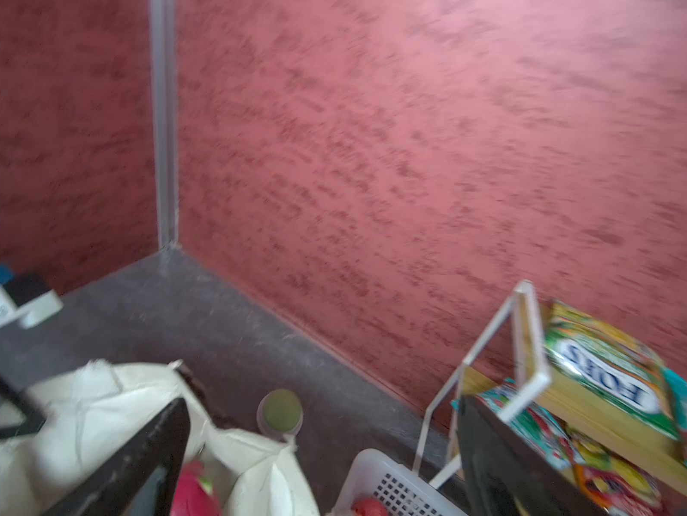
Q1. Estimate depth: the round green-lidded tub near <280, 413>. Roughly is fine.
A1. roughly 52 cm

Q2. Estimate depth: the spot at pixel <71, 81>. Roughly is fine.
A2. roughly 47 cm

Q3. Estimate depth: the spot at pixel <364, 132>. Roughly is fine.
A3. roughly 49 cm

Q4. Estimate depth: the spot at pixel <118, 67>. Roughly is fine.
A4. roughly 52 cm

